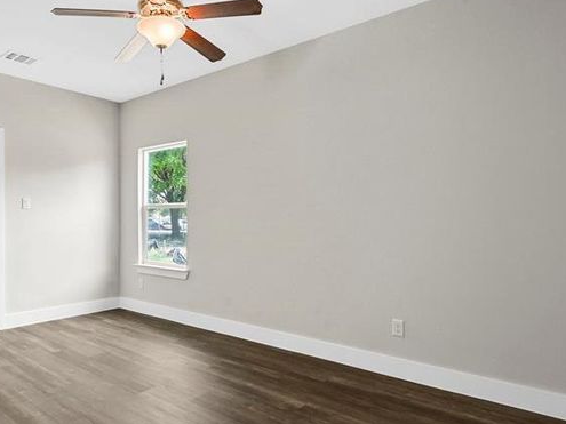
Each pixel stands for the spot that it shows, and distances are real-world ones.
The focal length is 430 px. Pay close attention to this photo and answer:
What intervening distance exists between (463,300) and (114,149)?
4.22 meters

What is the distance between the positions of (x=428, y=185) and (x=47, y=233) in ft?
12.7

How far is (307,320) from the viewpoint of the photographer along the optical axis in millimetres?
3777

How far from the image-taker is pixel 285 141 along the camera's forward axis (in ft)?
13.0

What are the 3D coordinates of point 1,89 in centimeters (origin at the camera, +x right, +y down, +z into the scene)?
(-292, -127, 408)

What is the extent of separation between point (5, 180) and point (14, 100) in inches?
33.9

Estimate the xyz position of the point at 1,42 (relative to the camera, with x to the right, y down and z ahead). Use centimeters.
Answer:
(-240, -145, 337)

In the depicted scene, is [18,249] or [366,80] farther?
[18,249]

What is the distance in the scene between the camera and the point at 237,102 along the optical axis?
4.26 metres

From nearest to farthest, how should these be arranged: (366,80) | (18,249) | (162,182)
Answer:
(366,80), (18,249), (162,182)

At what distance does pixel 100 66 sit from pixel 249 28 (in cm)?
161

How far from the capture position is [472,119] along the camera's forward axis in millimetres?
3127

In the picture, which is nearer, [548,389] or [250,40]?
[548,389]

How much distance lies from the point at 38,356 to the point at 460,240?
11.0 feet

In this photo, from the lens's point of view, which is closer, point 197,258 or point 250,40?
point 250,40

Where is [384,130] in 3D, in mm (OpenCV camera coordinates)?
(728, -605, 3461)

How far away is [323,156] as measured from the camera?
12.3 ft

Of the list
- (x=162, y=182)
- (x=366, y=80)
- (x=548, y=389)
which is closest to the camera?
(x=548, y=389)

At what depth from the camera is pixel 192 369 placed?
10.5 ft

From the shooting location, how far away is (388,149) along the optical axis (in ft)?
11.3

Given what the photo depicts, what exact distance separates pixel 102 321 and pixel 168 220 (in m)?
1.38

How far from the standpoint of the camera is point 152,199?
5129 millimetres

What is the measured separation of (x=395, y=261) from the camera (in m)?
3.38
